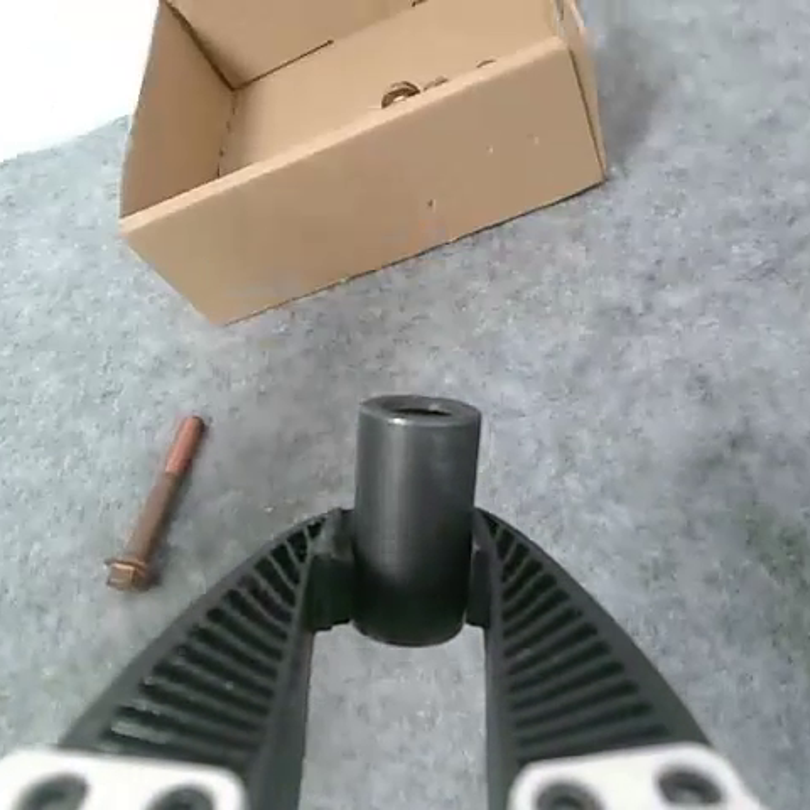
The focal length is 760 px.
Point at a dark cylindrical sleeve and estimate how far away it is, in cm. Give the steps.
Pixel: (417, 498)
Edges: (352, 516), (471, 525)
Span in pixels = √((471 - 352)² + (525 - 516)²) = 119 px
Real span ≈ 1.9 cm
Distance from the camera = focal length · real span / span in pixels = 760 · 1.9 / 119 = 12.1 cm
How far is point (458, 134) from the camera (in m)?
0.276
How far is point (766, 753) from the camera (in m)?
0.196
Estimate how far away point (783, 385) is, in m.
0.241
